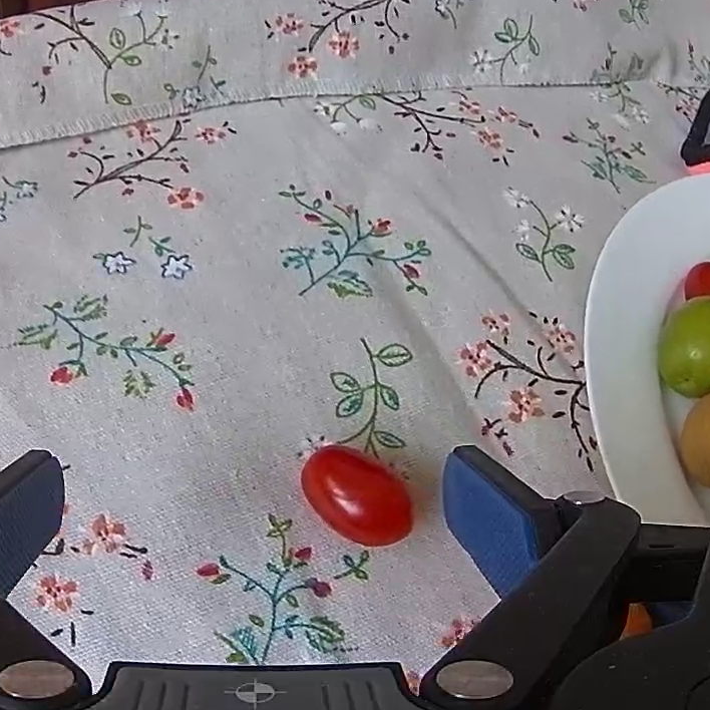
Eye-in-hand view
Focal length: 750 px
Prompt: Say which is more distant from the camera: the floral cloth located at (175,242) or the tomato located at (359,499).
[A] the tomato
[B] the floral cloth
Response: B

Prompt: Does the tomato located at (359,499) measure wider than 4 centimeters across?
[A] No
[B] Yes
Response: A

